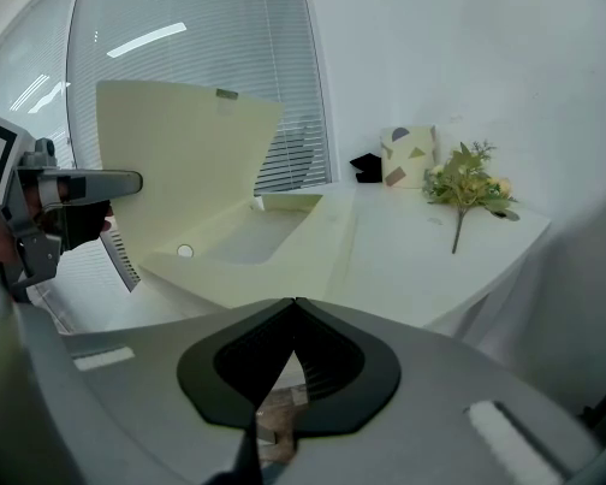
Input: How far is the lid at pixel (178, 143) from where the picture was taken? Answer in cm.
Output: 17
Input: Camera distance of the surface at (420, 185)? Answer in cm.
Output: 47
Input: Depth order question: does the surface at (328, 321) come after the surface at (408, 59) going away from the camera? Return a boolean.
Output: false
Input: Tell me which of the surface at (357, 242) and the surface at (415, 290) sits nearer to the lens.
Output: surface at (415, 290)
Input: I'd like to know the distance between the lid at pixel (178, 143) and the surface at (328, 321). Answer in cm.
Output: 24
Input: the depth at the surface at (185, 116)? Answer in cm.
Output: 16
